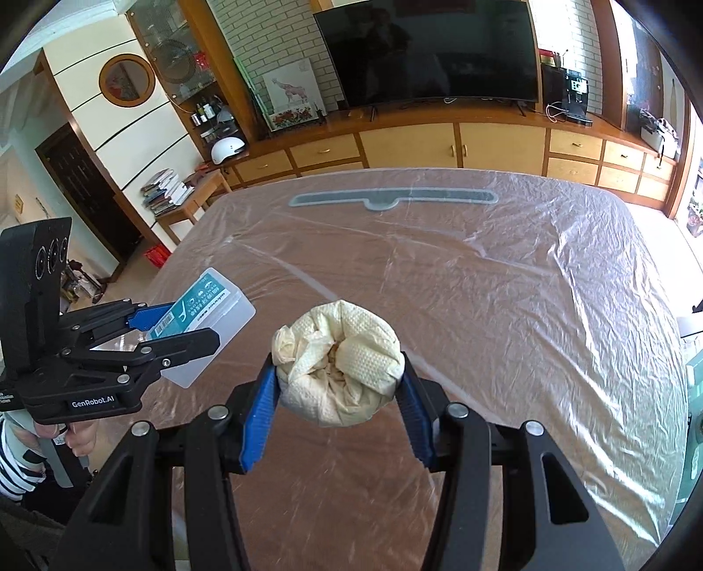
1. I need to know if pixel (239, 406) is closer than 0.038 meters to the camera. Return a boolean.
false
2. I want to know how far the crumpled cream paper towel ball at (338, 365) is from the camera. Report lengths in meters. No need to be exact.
Maybe 0.11 meters.
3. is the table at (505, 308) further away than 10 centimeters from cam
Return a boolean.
true
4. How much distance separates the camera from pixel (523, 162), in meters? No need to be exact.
Around 1.21 meters.
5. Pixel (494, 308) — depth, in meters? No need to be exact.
Approximately 0.19 meters.
